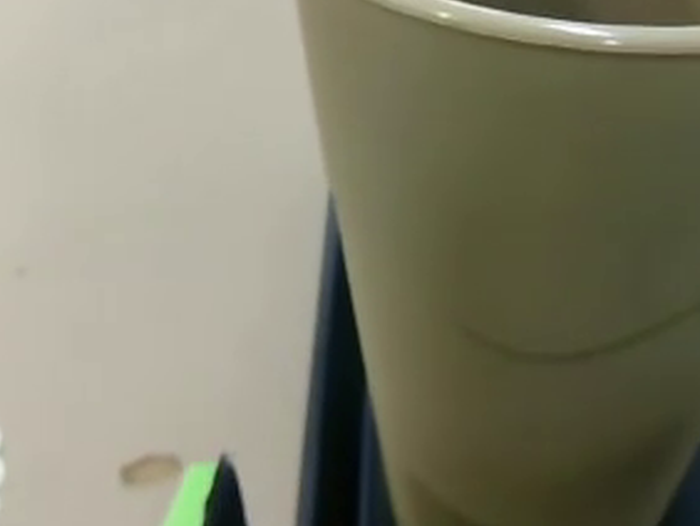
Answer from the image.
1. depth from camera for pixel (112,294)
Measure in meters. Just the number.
0.288
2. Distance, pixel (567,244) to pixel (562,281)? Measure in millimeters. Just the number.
7
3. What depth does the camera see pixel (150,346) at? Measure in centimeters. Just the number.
27.2
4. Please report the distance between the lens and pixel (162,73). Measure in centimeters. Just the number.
38.4
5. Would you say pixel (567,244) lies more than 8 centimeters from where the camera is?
Yep
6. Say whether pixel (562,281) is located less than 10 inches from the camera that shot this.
Yep
